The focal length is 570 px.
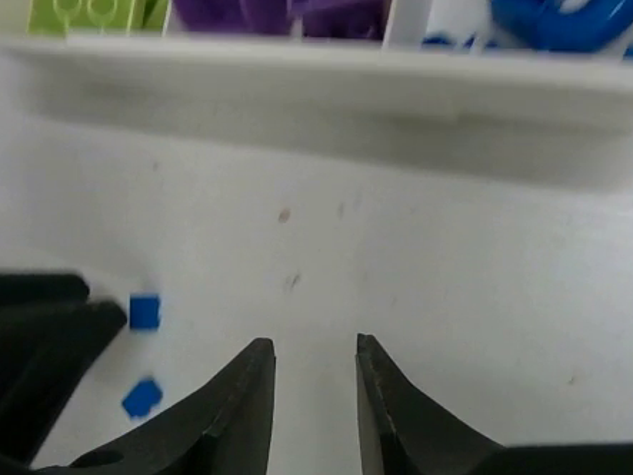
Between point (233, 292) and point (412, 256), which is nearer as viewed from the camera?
point (412, 256)

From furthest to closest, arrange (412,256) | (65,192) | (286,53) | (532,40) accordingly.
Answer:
(65,192)
(412,256)
(532,40)
(286,53)

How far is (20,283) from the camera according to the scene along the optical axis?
0.22 m

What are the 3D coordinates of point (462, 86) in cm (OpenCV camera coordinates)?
(4.1, -4.3, 16.2)

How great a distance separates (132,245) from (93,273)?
1.01 inches

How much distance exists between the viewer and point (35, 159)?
0.951ft

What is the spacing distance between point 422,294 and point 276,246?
0.06m

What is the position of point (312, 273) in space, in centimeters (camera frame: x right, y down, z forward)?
(-0.2, 1.5, 22.4)

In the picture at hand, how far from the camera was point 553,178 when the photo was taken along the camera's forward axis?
0.633ft

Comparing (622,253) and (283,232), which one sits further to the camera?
(283,232)

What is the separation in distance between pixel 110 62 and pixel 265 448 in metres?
0.15

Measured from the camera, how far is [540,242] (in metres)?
0.19

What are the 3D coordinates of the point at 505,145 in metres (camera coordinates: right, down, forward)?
(0.067, -0.033, 0.200)

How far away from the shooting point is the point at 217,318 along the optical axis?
0.24 m

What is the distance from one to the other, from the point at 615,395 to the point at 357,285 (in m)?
0.10

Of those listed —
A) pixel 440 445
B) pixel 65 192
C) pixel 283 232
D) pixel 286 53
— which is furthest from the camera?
pixel 65 192

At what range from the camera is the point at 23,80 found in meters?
0.30

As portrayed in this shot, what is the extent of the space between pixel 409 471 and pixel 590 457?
0.03 metres

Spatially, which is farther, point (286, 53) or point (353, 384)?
point (353, 384)

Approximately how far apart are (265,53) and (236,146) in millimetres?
79

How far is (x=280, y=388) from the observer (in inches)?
8.78

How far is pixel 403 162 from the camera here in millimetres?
215

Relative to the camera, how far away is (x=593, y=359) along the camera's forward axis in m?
0.18
